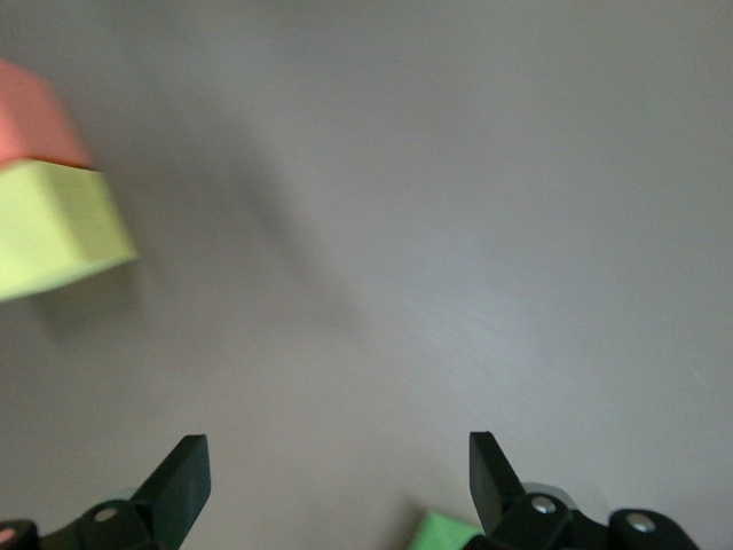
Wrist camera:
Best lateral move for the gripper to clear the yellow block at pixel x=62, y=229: right.
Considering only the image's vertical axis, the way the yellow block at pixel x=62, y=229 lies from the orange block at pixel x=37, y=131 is down.
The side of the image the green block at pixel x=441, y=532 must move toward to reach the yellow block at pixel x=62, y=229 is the left.
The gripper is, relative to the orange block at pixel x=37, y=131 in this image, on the right.
